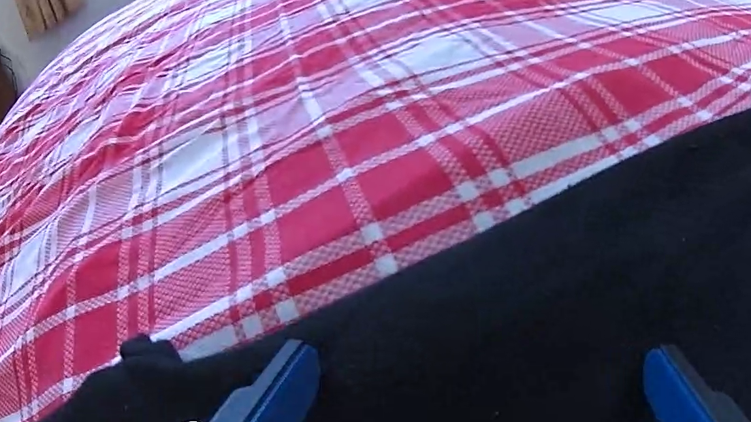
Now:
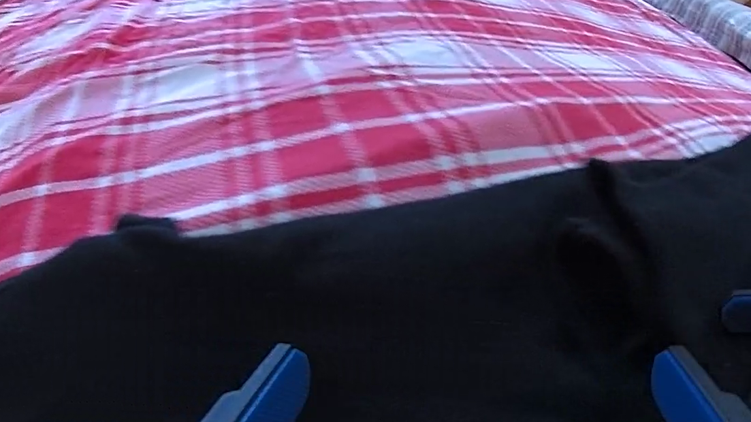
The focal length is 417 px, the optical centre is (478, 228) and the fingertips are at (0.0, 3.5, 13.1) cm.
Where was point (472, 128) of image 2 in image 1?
[497, 136]
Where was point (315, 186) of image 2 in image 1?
[317, 260]
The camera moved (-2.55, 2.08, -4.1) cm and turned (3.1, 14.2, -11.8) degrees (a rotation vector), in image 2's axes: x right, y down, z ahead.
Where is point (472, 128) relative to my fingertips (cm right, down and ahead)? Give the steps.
Match in image 1: (497, 136)
Lens distortion: small
Without the rotation = (497, 136) rotated by (-3.1, -14.2, 11.8) degrees = (410, 153)
Parallax in x = 410 - 472 = -62 px
Pixels from centre = 410 - 478 = -68 px
Depth = (focal length × move right - pixels from centre × move ahead) / parallax = (417 × (-2.55) - (-68) × (-4.1)) / (-62) = (-1063.35 - 278.8) / (-62) = -1342.15 / (-62) = 21.6 cm
Right of the camera = (x - centre x) × depth / focal length = (472 - 478) × 21.6 / 417 = -0.3 cm
Down from the camera = (y - centre y) × depth / focal length = (128 - 228) × 21.6 / 417 = -5.2 cm
From the fingertips = (right, down, depth) - fingertips = (-0.3, -5.2, 21.6) - (0.0, 3.5, 13.1) = (-0.3, -8.7, 8.5) cm
Is that point where the fingertips would close? no
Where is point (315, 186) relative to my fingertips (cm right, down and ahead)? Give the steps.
Match in image 1: (317, 260)
Lens distortion: small
Without the rotation = (317, 260) rotated by (-3.1, -14.2, 11.8) degrees = (176, 239)
Parallax in x = 176 - 315 = -139 px
Pixels from centre = 176 - 478 = -302 px
Depth = (focal length × move right - pixels from centre × move ahead) / parallax = (417 × (-2.55) - (-302) × (-4.1)) / (-139) = (-1063.35 - 1238.2) / (-139) = -2301.55 / (-139) = 16.6 cm
Right of the camera ≈ -6.8 cm
Down from the camera ≈ -1.8 cm
From the fingertips = (right, down, depth) - fingertips = (-6.8, -1.8, 16.6) - (0.0, 3.5, 13.1) = (-6.8, -5.3, 3.5) cm
Is that point where the fingertips would close? no
